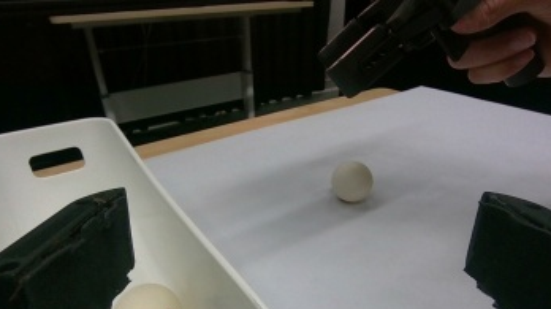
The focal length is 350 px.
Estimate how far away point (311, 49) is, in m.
2.58
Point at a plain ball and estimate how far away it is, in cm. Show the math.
Pixel: (352, 175)
Edges: (331, 182), (372, 182)
Apparent size = 372 - 331 = 41 px
Actual size ~ 3.9 cm
Depth = focal length * actual size / apparent size = 350 * 3.9 / 41 = 33.3 cm
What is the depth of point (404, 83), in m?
1.15
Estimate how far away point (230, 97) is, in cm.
201.9
